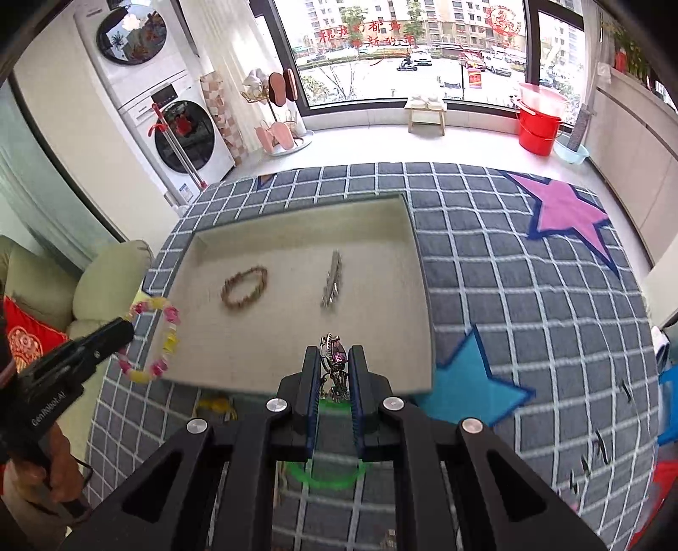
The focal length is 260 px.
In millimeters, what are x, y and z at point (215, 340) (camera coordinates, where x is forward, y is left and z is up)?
(260, 126, -55)

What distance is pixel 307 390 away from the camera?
82 millimetres

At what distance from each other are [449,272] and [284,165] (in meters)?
1.584

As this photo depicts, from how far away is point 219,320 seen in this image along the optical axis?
273 mm

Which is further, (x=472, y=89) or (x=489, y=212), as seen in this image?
(x=472, y=89)

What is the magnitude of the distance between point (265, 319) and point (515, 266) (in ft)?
0.888

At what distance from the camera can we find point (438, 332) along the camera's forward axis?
0.215 metres

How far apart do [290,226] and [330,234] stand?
0.051 meters

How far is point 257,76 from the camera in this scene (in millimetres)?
1200

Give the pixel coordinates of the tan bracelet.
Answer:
(244, 287)

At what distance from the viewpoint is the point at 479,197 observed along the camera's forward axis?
0.951ft

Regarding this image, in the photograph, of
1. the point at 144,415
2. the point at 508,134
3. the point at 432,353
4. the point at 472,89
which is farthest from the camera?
the point at 508,134

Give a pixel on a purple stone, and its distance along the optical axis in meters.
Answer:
[337, 357], 0.120 meters

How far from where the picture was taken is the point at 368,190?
1.115 ft

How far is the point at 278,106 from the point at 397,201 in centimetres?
155.1

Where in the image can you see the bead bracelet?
(163, 339)

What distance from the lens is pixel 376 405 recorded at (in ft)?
0.244

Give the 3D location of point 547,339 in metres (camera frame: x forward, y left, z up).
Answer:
(0.179, -0.202, -0.047)

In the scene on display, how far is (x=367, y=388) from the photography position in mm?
83

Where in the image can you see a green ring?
(326, 475)

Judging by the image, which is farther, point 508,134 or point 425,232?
point 508,134
